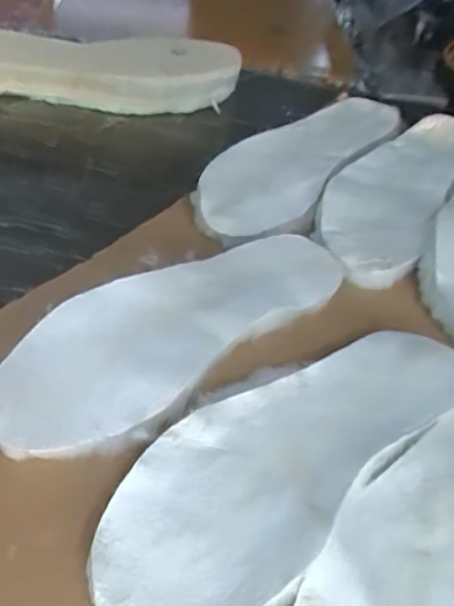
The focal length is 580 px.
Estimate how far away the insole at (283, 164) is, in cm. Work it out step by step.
Edges: (194, 209), (401, 127)
True size ≈ 19.4 cm
Size in the image = √((401 - 194)² + (209 - 127)²) = 223 px
Depth = focal length × true size / size in the image = 580 × 19.4 / 223 = 50.5 cm
